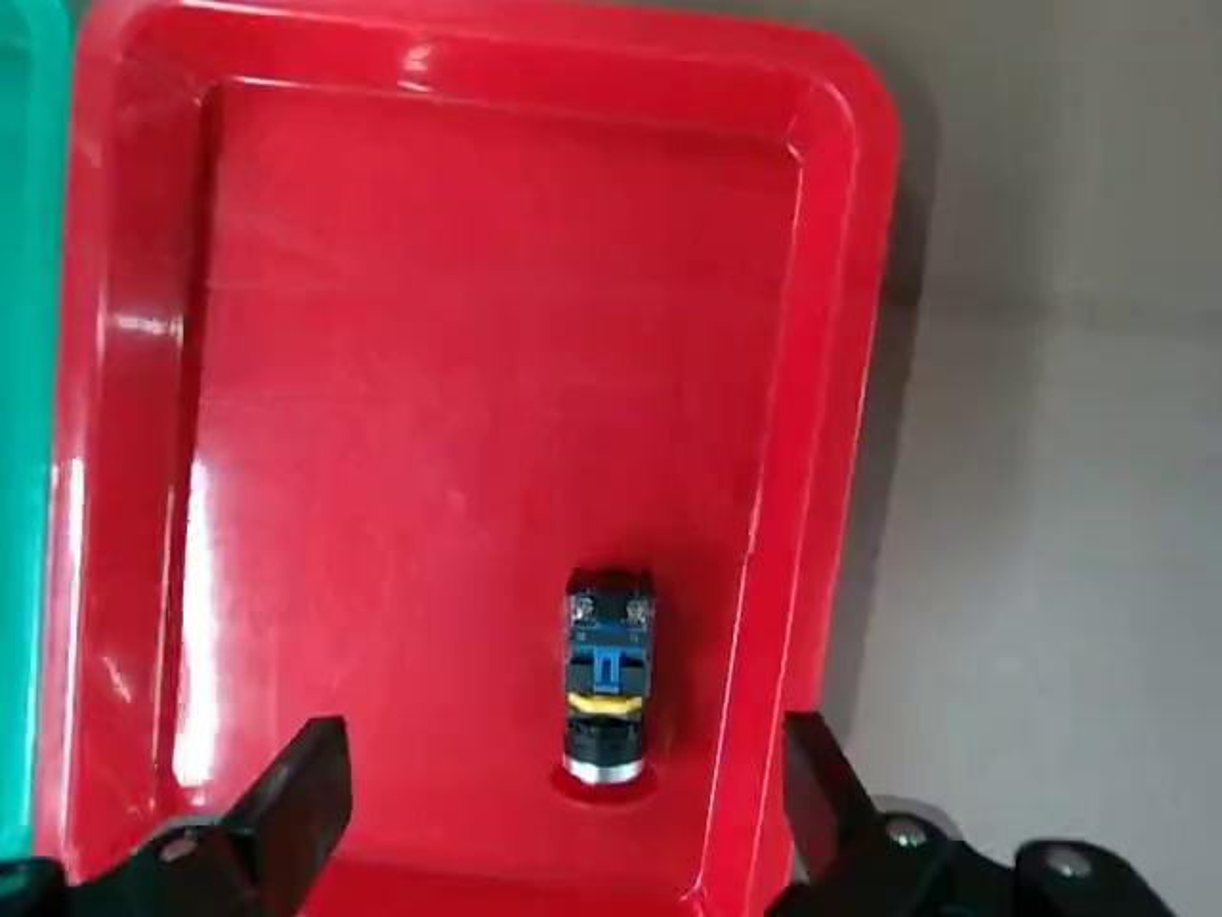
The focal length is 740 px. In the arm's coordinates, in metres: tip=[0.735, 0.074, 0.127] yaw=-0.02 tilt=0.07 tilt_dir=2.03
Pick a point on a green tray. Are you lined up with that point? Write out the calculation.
Green tray: at (35, 237)
Where the gripper would land: (596, 617)
Gap right in the image ≈ -0.185 m
Gap up in the image ≈ 0.124 m
Image right, in the arm's axes = (cos(yaw), sin(yaw)) = (cos(-0.02), sin(-0.02)) = (1.000, -0.020)
Image up, in the arm's axes = (-sin(yaw), cos(yaw)) = (0.020, 1.000)
Move = gap right × image right + gap up × image up = -0.185 × (1.000, -0.020) + 0.124 × (0.020, 1.000) = (-0.183, 0.128) m
Target = tip + move = (0.735, 0.074) + (-0.183, 0.128) = (0.552, 0.202) m
Length of the move = √((-0.183)² + 0.128²) = 0.223 m
Lined up (within 0.02 m)? 0.223 ≥ 0.02, so no
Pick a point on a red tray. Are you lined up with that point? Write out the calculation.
Red tray: at (464, 300)
Where the gripper would land: (596, 617)
Gap right in the image ≈ -0.048 m
Gap up in the image ≈ 0.106 m
Image right, in the arm's axes = (cos(yaw), sin(yaw)) = (cos(-0.02), sin(-0.02)) = (1.000, -0.020)
Image up, in the arm's axes = (-sin(yaw), cos(yaw)) = (0.020, 1.000)
Move = gap right × image right + gap up × image up = -0.048 × (1.000, -0.020) + 0.106 × (0.020, 1.000) = (-0.046, 0.107) m
Target = tip + move = (0.735, 0.074) + (-0.046, 0.107) = (0.689, 0.181) m
Length of the move = √((-0.046)² + 0.107²) = 0.116 m
Lined up (within 0.02 m)? 0.116 ≥ 0.02, so no
